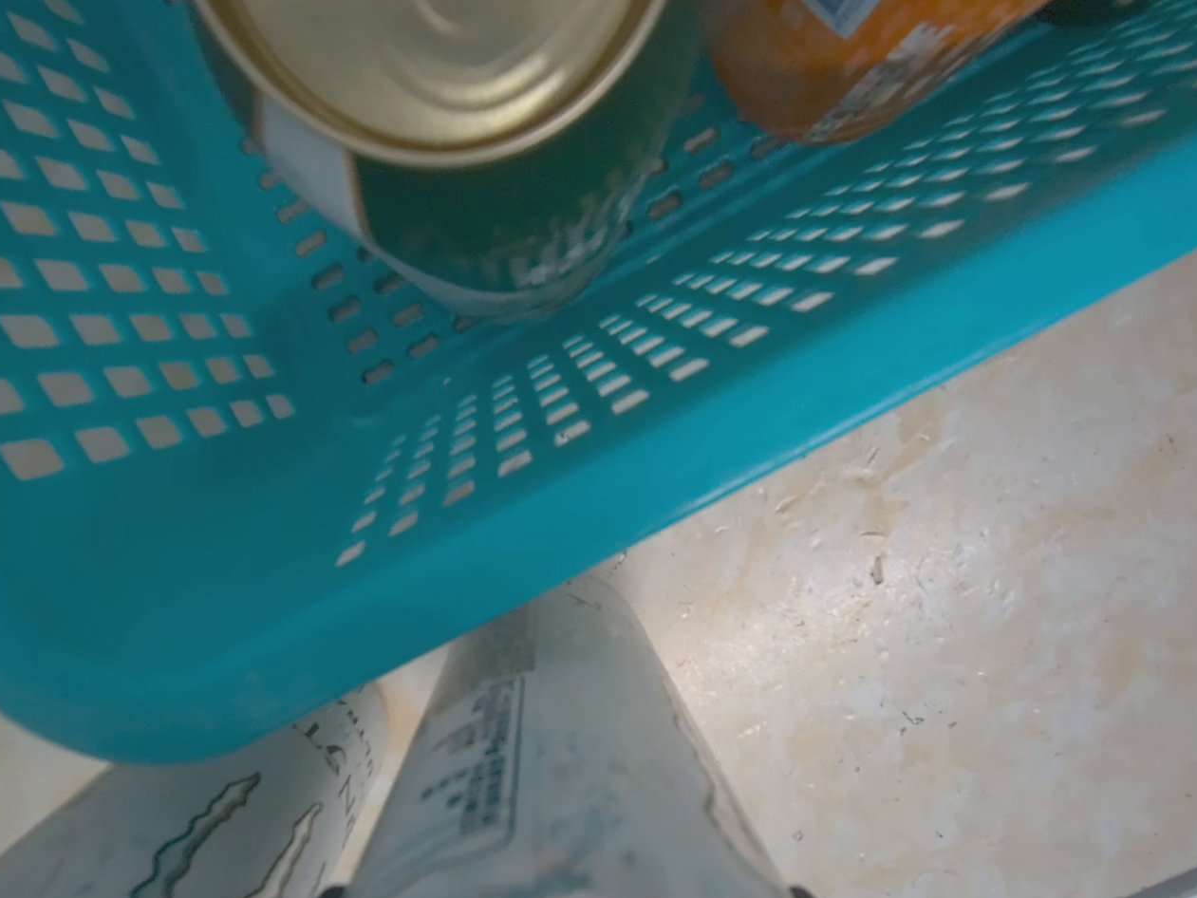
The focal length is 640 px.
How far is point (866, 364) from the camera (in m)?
0.085
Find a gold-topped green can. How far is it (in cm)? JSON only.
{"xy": [458, 87], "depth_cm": 6.7}
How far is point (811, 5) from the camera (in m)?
0.117
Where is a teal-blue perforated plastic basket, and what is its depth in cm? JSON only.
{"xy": [185, 471], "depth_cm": 13.0}
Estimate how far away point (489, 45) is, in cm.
6.6
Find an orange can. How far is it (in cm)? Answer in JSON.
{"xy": [850, 24], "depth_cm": 11.5}
